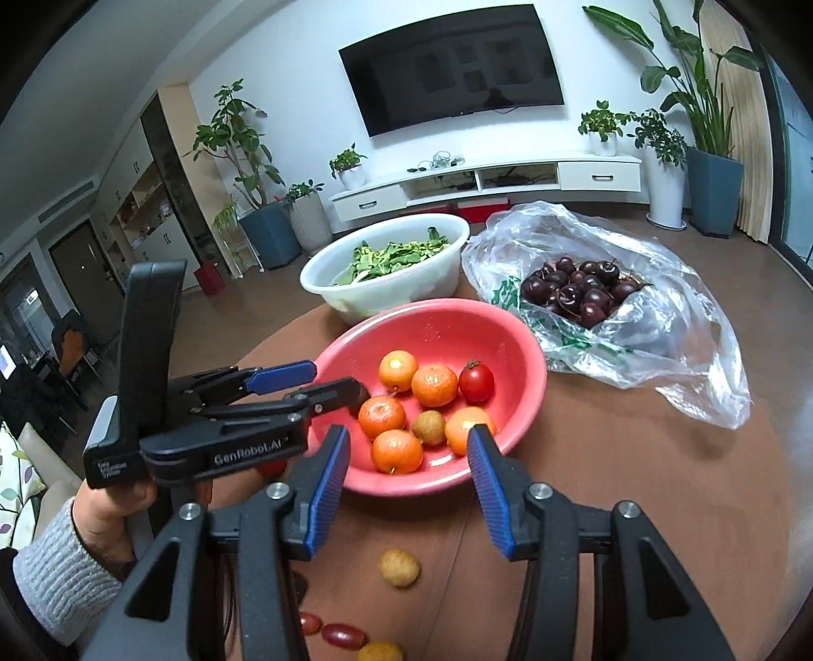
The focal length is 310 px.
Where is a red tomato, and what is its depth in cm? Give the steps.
Position in the image: (475, 382)
Opposite edges: (463, 370), (490, 397)
Span in pixels = √((490 - 463)² + (397 - 370)²) = 38 px
True span ≈ 3.2 cm
Distance = focal length × true span / span in pixels = 310 × 3.2 / 38 = 26.1 cm
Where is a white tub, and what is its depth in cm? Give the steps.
Position in the image: (433, 278)
Opposite edges: (306, 289), (462, 245)
Span in pixels = √((462 - 306)² + (289 - 245)²) = 162 px
True span ≈ 18.9 cm
Distance = focal length × true span / span in pixels = 310 × 18.9 / 162 = 36.2 cm
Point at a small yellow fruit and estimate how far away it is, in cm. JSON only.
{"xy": [399, 568], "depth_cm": 15.7}
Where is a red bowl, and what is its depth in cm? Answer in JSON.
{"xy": [450, 331], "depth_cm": 29.9}
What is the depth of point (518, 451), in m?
0.220
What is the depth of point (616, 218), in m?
1.552
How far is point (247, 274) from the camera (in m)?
2.736
